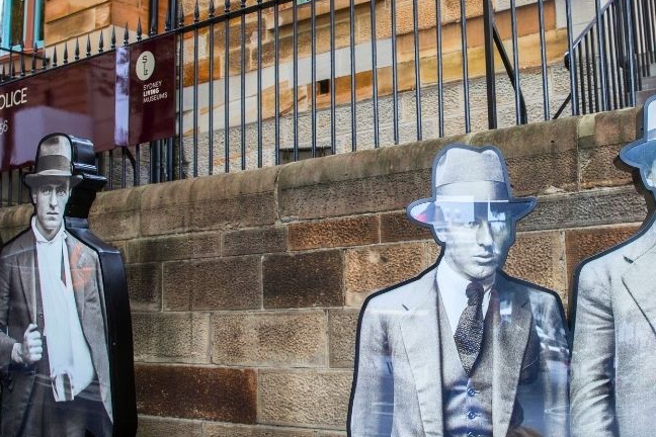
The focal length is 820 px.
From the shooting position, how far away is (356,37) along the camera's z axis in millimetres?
8474

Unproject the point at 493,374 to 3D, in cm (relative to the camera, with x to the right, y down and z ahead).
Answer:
(70, 67, 345)

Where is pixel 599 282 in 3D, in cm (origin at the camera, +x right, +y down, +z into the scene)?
(115, 27, 337)

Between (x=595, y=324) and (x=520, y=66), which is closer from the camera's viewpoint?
(x=595, y=324)

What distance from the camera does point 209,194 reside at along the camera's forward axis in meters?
5.19

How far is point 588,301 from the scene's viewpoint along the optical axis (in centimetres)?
338

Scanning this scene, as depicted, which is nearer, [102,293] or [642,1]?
[102,293]

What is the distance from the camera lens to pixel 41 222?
4247 millimetres

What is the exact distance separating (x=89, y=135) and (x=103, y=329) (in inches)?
98.3

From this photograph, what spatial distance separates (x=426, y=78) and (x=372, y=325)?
4430mm

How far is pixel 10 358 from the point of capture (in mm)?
4192

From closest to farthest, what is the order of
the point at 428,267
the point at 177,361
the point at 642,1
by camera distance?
the point at 428,267
the point at 177,361
the point at 642,1

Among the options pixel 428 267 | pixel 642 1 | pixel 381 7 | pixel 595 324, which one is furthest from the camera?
pixel 381 7

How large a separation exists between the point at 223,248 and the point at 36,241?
1144 mm

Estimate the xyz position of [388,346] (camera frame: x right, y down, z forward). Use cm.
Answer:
(28, 58, 375)

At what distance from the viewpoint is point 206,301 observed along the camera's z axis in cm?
515

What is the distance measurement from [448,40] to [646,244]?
4.88m

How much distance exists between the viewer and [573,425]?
10.9 feet

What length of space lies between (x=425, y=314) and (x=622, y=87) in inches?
133

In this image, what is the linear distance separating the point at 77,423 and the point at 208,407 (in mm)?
1190

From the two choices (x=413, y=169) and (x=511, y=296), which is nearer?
(x=511, y=296)

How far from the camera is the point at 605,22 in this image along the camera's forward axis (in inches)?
230

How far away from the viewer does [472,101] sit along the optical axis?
7.23 m
